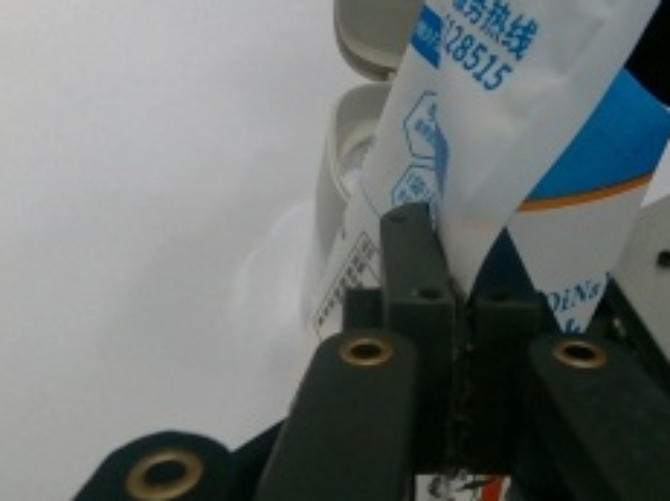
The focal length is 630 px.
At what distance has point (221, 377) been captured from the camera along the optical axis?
0.28 metres

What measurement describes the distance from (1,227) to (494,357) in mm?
290

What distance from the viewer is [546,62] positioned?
88 mm

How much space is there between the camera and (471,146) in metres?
0.10

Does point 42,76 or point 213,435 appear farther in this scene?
point 42,76

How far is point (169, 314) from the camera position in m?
0.29

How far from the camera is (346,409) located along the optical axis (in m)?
0.07

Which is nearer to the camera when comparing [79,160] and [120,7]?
[79,160]

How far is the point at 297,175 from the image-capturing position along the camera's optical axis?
14.12 inches

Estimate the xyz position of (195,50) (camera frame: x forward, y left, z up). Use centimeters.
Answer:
(41.3, 8.7, 12.7)

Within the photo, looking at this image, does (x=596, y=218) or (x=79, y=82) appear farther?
(x=79, y=82)

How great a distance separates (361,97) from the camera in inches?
9.88

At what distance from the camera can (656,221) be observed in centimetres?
15.9

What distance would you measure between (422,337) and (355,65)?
193 millimetres

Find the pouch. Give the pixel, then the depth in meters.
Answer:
(511, 85), 0.092 meters

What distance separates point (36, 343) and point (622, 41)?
0.27 m

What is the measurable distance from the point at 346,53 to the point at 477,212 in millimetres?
174

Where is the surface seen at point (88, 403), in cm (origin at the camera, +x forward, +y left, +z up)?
(26.4, 10.0, -6.3)
